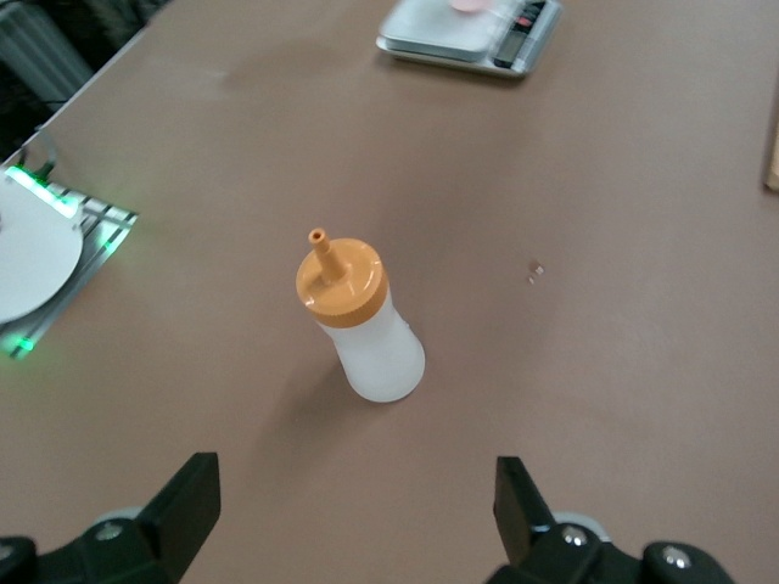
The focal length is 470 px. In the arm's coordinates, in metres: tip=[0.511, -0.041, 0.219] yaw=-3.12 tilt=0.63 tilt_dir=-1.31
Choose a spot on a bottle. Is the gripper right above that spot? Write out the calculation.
Bottle: pixel (360, 323)
Where the gripper would land: (428, 506)
Error right in the image ≈ -0.023 m
Error up in the image ≈ 0.098 m
Image right, in the arm's axes = (cos(yaw), sin(yaw)) = (cos(-3.12), sin(-3.12)) = (-1.000, -0.022)
Image up, in the arm's axes = (-sin(yaw), cos(yaw)) = (0.022, -1.000)
Move = error right × image right + error up × image up = -0.023 × (-1.000, -0.022) + 0.098 × (0.022, -1.000) = (0.025, -0.097) m
New position = tip + move = (0.511, -0.041) + (0.025, -0.097) = (0.536, -0.138) m
Length of the move = √(0.025² + (-0.097)²) = 0.100 m
Lined up (within 0.02 m)? 0.100 ≥ 0.02, so no
